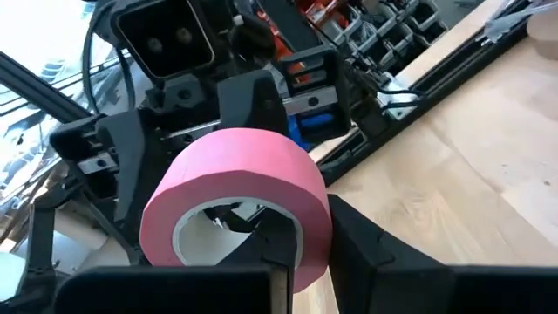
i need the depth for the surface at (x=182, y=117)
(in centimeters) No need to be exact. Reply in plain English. The distance between the lens and the surface at (x=182, y=117) is 18 cm.
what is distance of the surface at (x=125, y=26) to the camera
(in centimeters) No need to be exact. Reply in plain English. The estimated depth of the surface at (x=125, y=26) from the camera is 15 cm.
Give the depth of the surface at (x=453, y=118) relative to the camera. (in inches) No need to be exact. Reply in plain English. The z-distance from the camera to the surface at (x=453, y=118) is 17 in.
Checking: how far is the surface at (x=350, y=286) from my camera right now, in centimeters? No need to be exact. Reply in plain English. The depth of the surface at (x=350, y=286) is 7 cm.
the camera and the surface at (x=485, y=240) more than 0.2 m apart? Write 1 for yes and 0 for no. 1
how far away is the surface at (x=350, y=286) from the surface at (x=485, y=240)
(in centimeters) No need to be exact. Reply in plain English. Taking depth into account, the surface at (x=485, y=240) and the surface at (x=350, y=286) are 30 cm apart.
